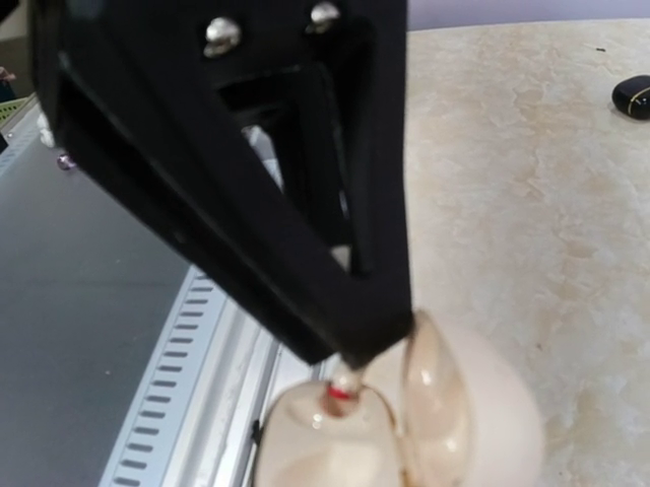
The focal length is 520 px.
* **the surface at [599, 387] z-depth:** 247 millimetres
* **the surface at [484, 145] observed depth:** 414 millimetres
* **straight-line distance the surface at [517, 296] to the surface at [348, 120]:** 238 millimetres
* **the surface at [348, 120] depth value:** 100 millimetres
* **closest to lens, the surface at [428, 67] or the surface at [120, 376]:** the surface at [120, 376]
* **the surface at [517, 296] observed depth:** 301 millimetres
